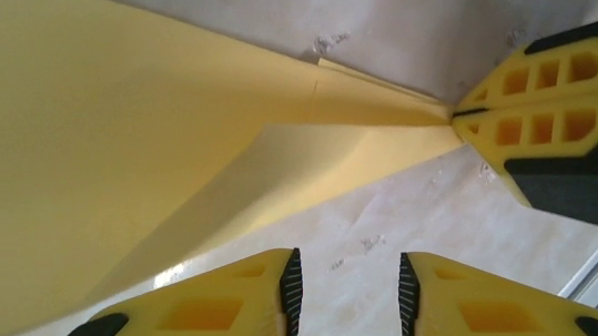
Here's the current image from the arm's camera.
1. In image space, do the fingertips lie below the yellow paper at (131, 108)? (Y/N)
Y.
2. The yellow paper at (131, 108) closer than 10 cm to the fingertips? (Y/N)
Y.
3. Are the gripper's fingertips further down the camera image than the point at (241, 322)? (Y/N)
N.
